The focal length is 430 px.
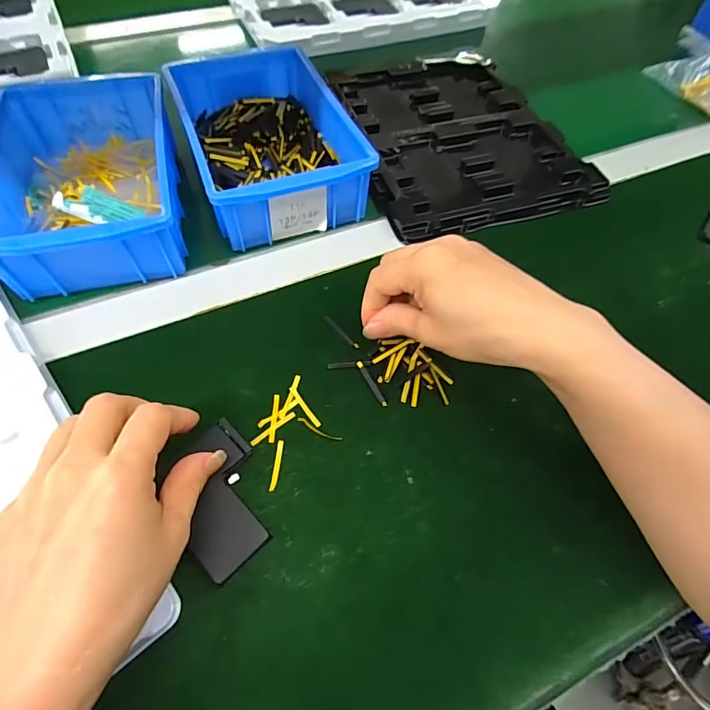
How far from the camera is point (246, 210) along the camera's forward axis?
1.078 ft

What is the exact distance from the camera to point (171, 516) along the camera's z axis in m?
0.212

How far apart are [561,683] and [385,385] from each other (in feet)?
0.613

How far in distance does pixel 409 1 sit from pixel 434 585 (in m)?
0.714

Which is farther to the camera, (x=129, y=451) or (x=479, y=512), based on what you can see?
(x=479, y=512)

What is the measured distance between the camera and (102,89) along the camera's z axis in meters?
0.385

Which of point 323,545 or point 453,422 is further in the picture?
point 453,422

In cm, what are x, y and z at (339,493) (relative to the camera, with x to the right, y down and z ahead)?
(-0.9, 8.5, 26.4)

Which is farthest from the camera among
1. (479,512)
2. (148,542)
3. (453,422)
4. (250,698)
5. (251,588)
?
(453,422)

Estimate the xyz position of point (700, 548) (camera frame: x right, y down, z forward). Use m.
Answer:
(0.175, 0.098, 0.218)

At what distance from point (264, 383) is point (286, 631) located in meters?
0.148

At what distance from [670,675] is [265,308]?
0.942m

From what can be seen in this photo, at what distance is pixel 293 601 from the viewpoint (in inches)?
9.20

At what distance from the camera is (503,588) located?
241 millimetres

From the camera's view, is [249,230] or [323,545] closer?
[323,545]

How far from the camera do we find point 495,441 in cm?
28.7

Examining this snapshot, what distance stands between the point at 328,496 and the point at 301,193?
231mm

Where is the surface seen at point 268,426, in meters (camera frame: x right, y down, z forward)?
(-0.057, 0.047, 0.284)

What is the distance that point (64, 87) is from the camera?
37.6 cm

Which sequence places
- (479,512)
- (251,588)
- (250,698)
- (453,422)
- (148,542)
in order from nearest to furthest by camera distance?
(148,542), (250,698), (251,588), (479,512), (453,422)

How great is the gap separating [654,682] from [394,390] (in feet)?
2.896

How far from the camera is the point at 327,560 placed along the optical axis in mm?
244

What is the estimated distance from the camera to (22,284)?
0.312 m
